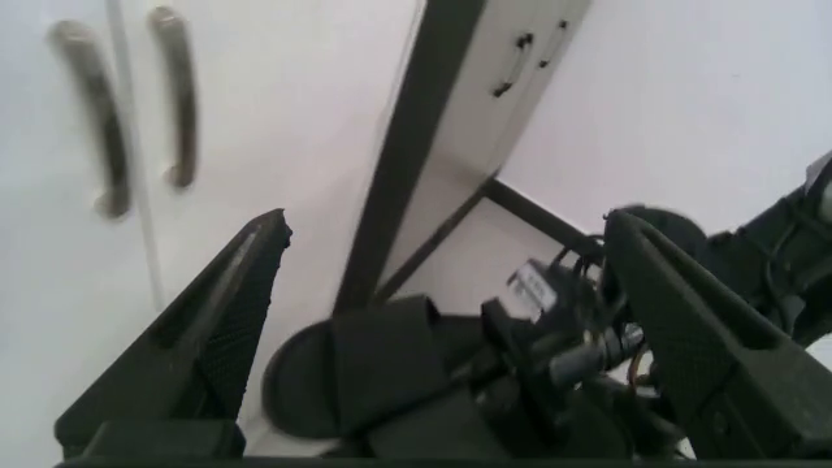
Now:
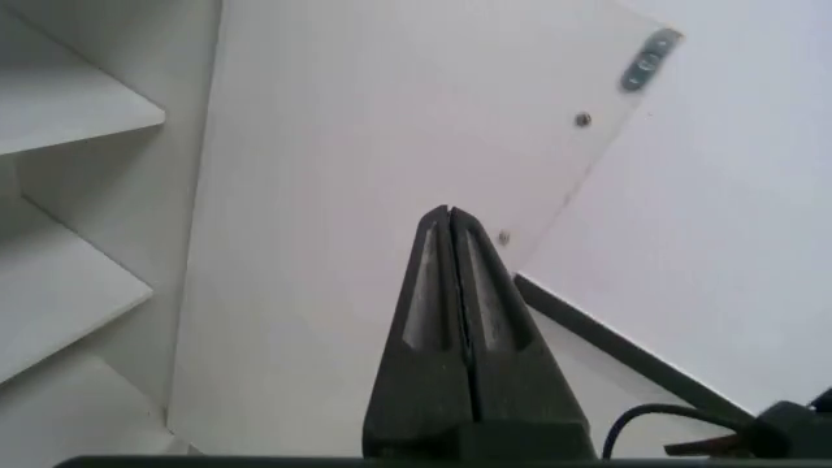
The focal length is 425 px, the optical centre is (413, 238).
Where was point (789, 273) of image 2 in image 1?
out of view
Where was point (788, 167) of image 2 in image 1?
out of view
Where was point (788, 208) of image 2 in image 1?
out of view
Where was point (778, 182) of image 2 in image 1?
out of view
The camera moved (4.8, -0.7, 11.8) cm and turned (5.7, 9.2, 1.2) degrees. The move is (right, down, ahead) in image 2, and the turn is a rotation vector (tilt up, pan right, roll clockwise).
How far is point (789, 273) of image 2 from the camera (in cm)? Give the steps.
In image 1: out of view, so can't triangulate
Depth by eye ≈ 43.7 cm
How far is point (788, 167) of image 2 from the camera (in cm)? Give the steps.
In image 1: out of view, so can't triangulate
Depth by eye ≈ 40.0 cm
